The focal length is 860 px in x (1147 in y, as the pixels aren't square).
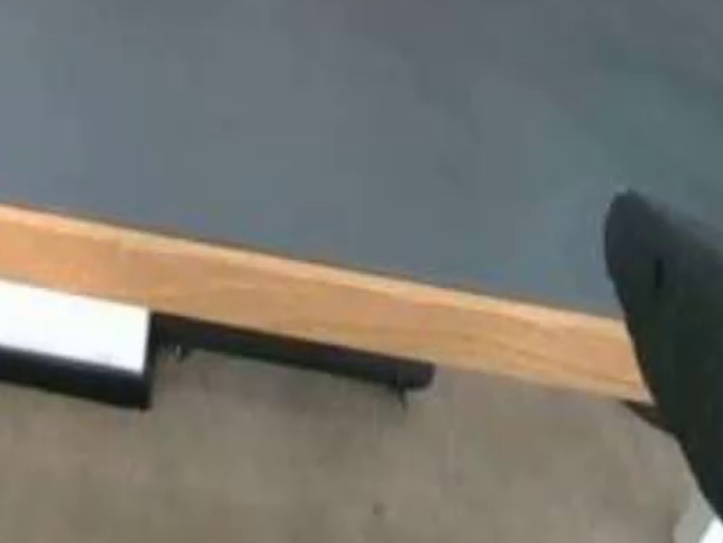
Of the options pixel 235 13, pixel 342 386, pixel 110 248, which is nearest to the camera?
pixel 110 248

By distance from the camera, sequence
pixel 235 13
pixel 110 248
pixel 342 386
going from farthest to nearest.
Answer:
1. pixel 342 386
2. pixel 235 13
3. pixel 110 248

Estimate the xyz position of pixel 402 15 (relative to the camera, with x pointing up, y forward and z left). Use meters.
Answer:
(0.095, 0.430, -0.018)

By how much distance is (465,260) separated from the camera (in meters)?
0.323

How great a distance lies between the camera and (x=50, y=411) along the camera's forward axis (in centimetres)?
119.2

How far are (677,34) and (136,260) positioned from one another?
12.55 inches

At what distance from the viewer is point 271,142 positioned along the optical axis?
1.112 ft

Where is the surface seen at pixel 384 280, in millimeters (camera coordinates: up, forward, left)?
(-2, 307, -6)

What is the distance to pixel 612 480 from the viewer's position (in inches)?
55.28

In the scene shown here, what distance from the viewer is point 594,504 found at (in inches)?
53.48

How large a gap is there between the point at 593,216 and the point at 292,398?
1.001 meters

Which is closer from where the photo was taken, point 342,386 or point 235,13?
point 235,13

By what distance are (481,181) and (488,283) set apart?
0.158ft

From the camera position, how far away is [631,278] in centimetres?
13.3

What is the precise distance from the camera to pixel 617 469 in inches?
55.89

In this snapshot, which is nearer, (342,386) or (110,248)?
(110,248)

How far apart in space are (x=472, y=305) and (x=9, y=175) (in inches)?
6.54

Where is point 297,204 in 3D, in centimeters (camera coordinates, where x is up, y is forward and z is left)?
(1.9, 32.0, 2.5)

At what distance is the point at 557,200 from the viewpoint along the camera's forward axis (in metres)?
0.358

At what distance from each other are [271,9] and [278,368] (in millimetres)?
980

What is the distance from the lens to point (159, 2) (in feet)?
1.263

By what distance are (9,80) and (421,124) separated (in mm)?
170
